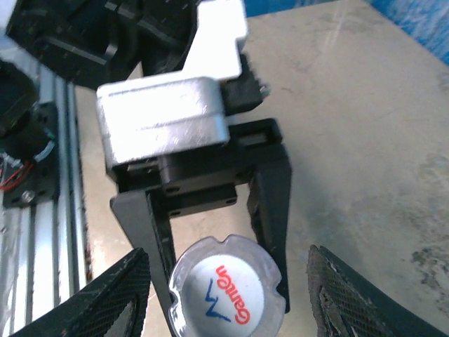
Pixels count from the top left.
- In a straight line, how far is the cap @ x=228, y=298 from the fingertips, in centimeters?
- 2.4 centimeters.
